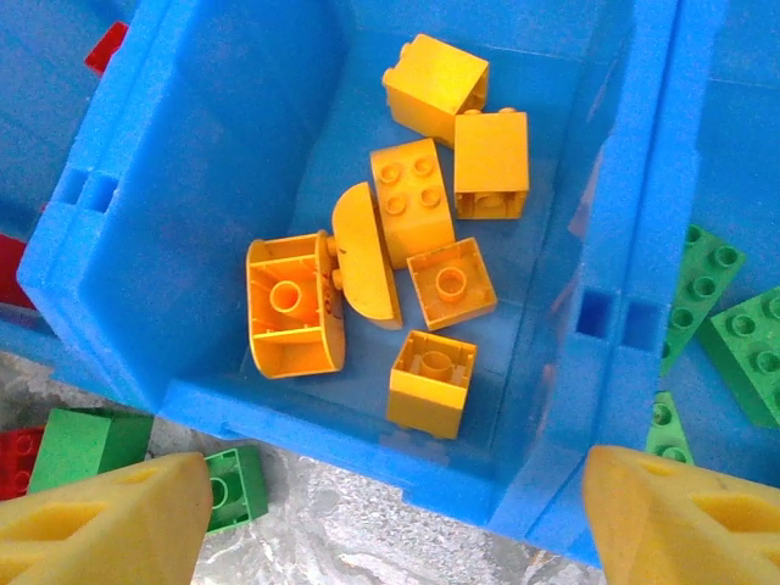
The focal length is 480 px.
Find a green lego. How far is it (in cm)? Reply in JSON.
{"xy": [234, 468], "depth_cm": 21.4}
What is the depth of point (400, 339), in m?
0.228
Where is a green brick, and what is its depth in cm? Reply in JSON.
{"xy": [740, 338], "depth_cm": 18.8}
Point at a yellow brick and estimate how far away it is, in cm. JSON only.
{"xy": [436, 82], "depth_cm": 22.0}
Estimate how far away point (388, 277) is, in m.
0.211
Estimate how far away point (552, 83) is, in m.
0.243
